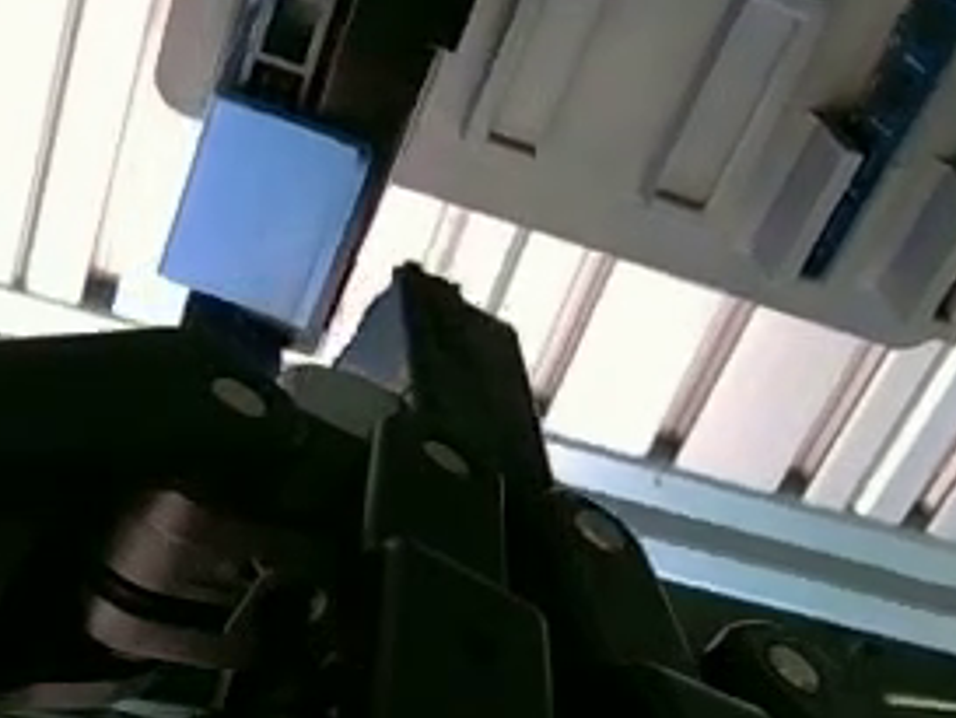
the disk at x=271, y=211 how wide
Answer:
2.1 cm
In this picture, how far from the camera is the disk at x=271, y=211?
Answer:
17.7 cm
